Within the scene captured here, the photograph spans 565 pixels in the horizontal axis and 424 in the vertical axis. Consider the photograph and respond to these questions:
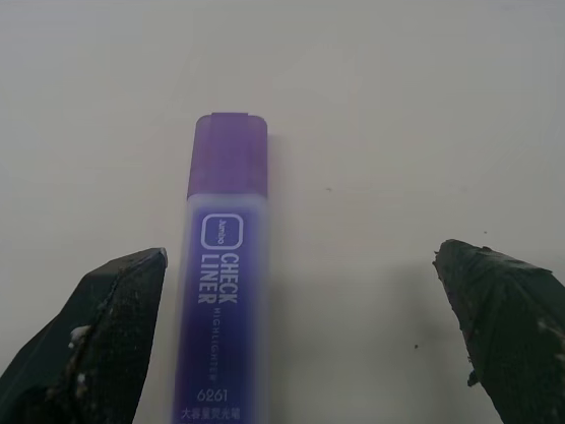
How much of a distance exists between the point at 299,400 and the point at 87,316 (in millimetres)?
59

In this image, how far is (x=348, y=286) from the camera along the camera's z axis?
0.377 ft

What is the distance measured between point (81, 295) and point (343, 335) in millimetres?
67

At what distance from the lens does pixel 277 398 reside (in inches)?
3.96

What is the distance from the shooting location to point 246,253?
103 mm

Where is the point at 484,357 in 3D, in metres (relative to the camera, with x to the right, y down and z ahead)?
(0.041, 0.029, 0.080)

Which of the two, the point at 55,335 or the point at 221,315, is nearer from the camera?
the point at 55,335

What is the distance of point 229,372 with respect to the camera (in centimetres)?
8.8

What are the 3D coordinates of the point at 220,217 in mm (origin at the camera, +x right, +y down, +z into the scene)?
(-17, 1, 108)

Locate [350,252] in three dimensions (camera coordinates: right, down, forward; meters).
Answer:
(0.020, 0.012, 0.121)

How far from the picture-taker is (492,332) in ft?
0.257

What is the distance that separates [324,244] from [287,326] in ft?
0.091

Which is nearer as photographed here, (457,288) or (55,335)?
(55,335)

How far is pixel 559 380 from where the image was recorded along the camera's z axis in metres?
0.062

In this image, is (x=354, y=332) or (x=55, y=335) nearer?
(x=55, y=335)

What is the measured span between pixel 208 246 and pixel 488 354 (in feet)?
0.221

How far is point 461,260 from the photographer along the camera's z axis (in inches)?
3.55

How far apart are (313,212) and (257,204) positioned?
2.5cm

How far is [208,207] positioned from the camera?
10.9 centimetres

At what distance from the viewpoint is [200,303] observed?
9.5 cm

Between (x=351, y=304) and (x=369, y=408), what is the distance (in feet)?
0.088
